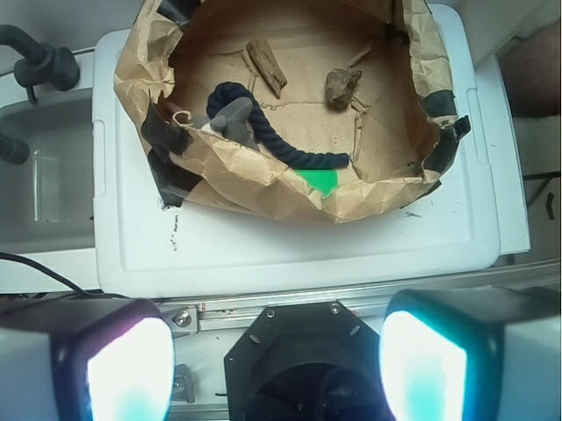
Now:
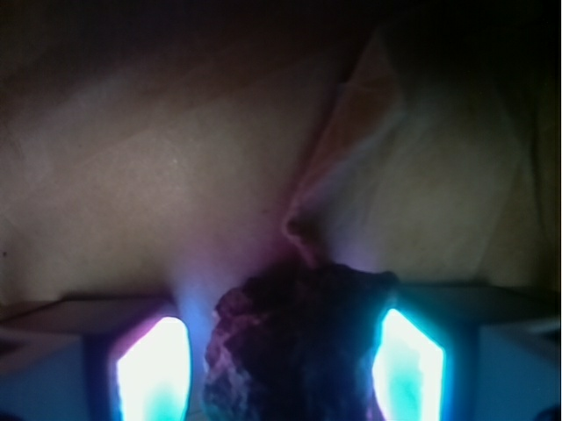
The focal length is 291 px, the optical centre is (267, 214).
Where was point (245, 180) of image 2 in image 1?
[341, 60]
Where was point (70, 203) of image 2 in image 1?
[307, 52]
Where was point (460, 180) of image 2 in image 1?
[384, 75]
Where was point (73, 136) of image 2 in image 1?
[313, 41]
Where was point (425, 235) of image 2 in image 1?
[372, 83]
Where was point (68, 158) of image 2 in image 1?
[310, 44]
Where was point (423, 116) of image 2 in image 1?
[380, 61]
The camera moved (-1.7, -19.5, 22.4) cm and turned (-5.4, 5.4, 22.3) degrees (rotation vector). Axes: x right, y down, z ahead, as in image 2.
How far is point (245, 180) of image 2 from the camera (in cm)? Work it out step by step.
Same point in image 1: (341, 60)
Lens distortion: small
Corrected for the turn = (341, 60) rotated by (5.4, -5.4, -22.3) degrees = (245, 13)
Shift in y = 13 − 180 = -167 px
Pixels from centre = 13 − 214 = -201 px
Depth = (focal length × move down − pixels from centre × move ahead) / shift = (291 × (-19.5) − (-201) × 22.4) / (-167) = (-5674.5 − (-4502.4)) / (-167) = -1172.1 / (-167) = 7.0 cm
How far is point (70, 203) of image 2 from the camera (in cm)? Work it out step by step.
Same point in image 1: (307, 52)
Lens distortion: too large to triangulate
Depth by eye ≈ 5.8 cm
